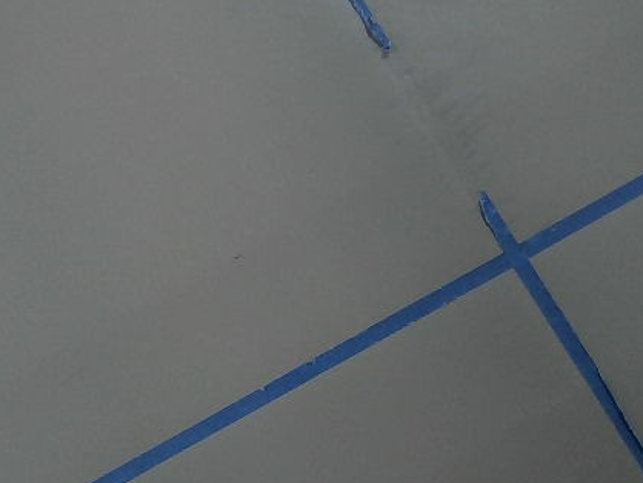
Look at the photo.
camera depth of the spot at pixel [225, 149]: 44.7 cm
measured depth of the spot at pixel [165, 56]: 45.9 cm
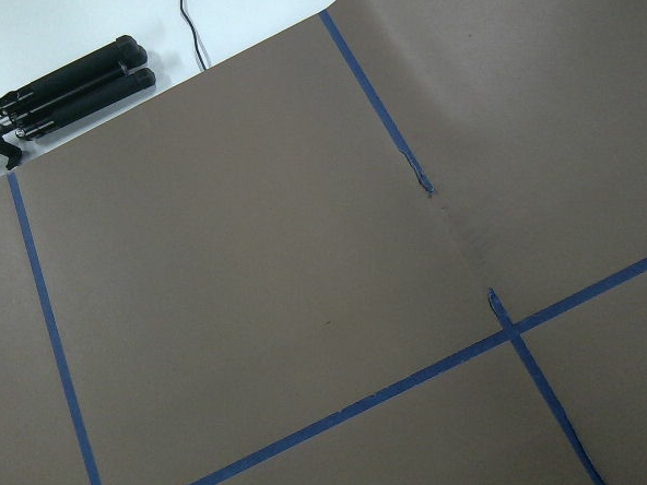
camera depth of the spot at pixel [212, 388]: 48.1 cm
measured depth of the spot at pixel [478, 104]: 51.2 cm
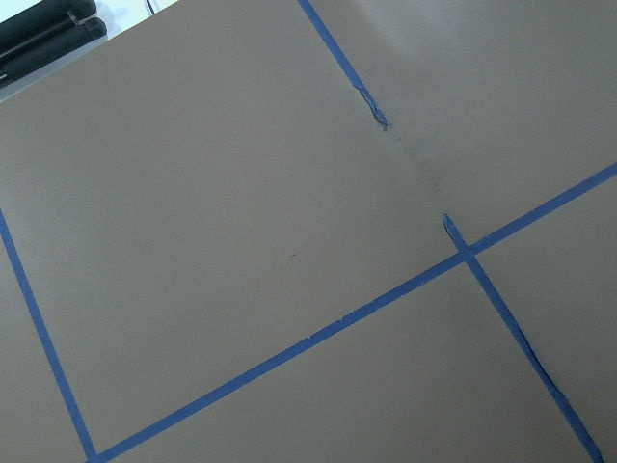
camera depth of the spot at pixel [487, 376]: 40.0 cm
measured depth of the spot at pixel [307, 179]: 45.4 cm
